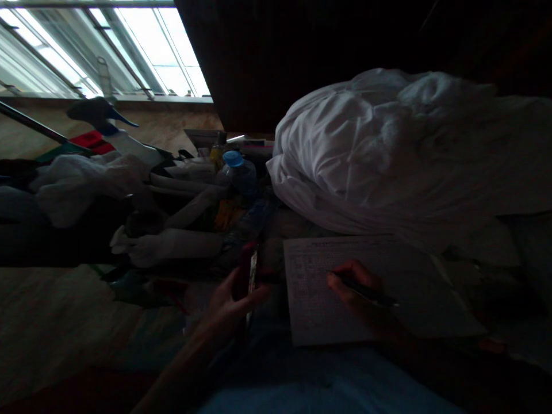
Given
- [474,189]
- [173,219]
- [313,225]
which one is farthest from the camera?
[313,225]

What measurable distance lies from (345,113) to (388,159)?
10.4cm

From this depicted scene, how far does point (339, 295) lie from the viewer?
26.7 centimetres

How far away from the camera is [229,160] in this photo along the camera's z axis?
324 mm

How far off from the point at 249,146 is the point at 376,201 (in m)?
0.394

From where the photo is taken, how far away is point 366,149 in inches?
8.40

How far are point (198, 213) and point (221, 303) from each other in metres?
0.251

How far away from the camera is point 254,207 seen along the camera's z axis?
15.35 inches

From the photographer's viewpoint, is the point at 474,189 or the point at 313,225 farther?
the point at 313,225

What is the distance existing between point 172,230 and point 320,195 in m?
0.286

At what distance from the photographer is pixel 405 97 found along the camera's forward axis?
0.782 feet

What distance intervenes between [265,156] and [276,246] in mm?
319

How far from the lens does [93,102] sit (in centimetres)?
33.2

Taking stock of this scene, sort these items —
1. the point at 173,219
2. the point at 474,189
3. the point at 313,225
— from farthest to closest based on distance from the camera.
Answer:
the point at 313,225, the point at 173,219, the point at 474,189

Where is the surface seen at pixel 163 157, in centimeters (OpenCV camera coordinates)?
(-27.6, -16.2, 45.8)

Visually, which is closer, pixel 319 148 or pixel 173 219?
pixel 319 148

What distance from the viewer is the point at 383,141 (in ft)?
0.672

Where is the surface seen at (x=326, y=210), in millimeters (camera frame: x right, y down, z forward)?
(100, 9, 352)

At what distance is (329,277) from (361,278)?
0.155 ft

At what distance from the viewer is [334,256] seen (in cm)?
36.1

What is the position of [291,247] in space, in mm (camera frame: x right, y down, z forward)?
(33, 110, 375)

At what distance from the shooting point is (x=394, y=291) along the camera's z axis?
0.315 m
